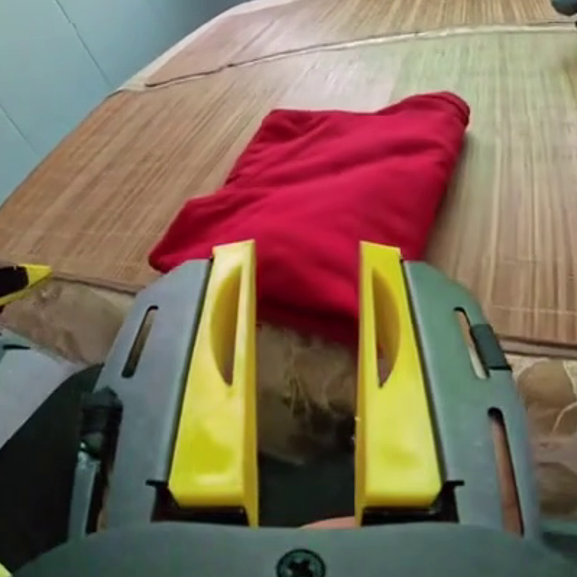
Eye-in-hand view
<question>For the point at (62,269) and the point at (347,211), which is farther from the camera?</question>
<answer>That would be the point at (62,269).</answer>
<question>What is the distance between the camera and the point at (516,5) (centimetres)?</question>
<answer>About 77.6 centimeters from the camera.</answer>
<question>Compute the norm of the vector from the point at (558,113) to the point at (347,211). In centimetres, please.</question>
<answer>Estimated: 40.4 centimeters.</answer>
